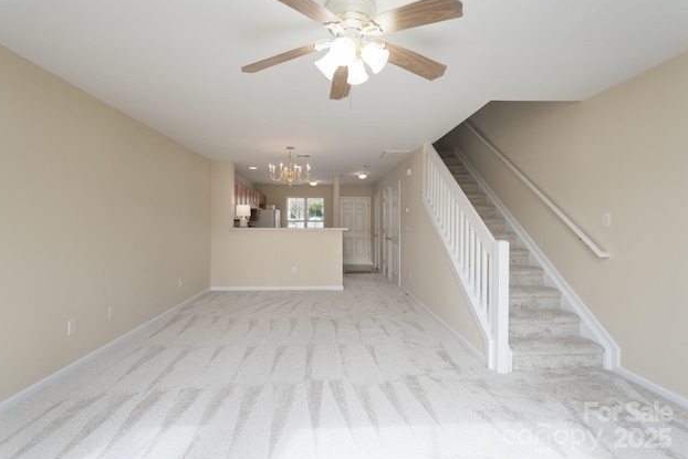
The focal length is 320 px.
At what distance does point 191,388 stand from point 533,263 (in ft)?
11.6

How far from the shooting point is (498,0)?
165cm

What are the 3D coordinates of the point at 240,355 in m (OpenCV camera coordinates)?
(-0.93, 1.14, 2.92)

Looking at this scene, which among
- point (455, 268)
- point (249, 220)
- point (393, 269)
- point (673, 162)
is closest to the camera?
point (673, 162)

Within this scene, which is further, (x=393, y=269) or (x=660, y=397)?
(x=393, y=269)

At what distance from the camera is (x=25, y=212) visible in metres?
2.21

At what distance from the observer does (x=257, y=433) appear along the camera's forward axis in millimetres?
1837

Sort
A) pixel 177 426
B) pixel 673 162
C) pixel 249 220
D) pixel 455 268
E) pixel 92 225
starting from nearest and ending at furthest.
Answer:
pixel 177 426 → pixel 673 162 → pixel 92 225 → pixel 455 268 → pixel 249 220

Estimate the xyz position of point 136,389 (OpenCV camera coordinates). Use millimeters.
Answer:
(-1472, 1139, 2295)

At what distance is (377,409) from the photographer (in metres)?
2.07

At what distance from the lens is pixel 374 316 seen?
13.7ft

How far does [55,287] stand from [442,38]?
325 cm

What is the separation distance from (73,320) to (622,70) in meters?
4.66

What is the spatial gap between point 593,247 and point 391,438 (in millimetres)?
2299

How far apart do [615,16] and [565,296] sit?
2.38 meters

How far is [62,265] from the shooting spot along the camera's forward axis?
2.51 m

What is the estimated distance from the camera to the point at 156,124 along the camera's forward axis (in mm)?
3602

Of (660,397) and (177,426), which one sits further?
(660,397)

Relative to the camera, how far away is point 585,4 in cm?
168

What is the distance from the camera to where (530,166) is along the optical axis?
3663 millimetres

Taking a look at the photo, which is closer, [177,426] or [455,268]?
[177,426]

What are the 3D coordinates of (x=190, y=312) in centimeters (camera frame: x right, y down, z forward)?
(-206, 112, 436)

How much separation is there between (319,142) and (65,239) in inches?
114
